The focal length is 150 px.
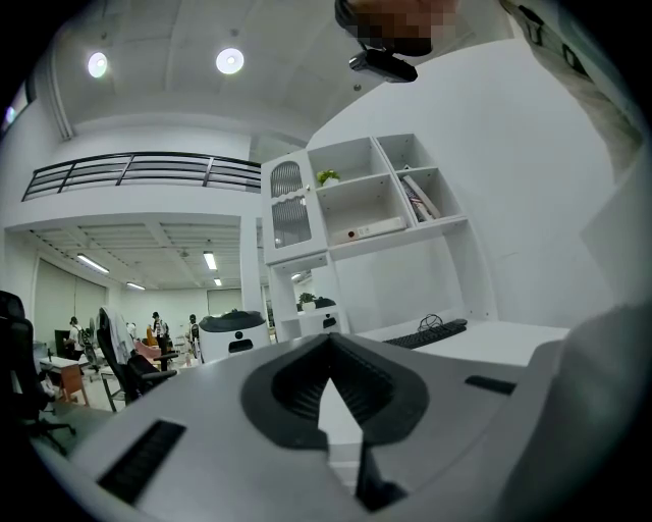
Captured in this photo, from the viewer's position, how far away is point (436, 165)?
64.2 cm

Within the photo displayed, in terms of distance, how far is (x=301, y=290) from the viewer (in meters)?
4.113

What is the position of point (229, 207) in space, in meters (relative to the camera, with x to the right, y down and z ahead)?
(-1.283, -0.704, 1.759)

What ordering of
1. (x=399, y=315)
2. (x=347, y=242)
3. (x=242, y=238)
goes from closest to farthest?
1. (x=347, y=242)
2. (x=399, y=315)
3. (x=242, y=238)

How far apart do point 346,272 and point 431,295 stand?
848mm

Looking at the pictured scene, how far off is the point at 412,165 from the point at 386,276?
34.00 inches

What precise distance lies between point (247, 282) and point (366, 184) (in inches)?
66.44

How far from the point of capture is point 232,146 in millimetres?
2291

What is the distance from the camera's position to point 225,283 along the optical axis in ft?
12.969

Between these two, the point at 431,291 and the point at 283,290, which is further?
the point at 431,291

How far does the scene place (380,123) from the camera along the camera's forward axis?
1.070 metres

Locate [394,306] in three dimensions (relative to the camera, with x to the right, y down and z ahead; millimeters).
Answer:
(552, 373, 1163)

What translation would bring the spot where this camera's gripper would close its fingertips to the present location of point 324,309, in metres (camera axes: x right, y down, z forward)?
(-0.019, 0.149, 0.508)

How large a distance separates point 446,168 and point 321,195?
687mm

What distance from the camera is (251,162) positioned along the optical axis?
2.246 metres

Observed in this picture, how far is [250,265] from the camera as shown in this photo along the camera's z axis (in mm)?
1785

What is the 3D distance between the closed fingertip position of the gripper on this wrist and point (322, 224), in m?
0.595

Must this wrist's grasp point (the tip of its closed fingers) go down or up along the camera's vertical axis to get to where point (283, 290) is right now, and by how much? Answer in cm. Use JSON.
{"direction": "down", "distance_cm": 9.2}

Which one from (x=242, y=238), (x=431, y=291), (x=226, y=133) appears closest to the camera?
(x=431, y=291)

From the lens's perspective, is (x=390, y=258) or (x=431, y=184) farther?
(x=390, y=258)

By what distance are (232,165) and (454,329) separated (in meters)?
3.295

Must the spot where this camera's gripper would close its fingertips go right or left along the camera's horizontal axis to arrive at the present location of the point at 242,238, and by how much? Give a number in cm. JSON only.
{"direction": "left", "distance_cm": 108.0}

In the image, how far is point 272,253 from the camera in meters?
0.686

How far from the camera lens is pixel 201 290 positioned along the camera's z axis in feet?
11.899

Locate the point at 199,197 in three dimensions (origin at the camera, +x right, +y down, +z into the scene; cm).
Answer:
(-164.5, -81.9, 154.6)

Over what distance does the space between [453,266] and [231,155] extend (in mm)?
3506
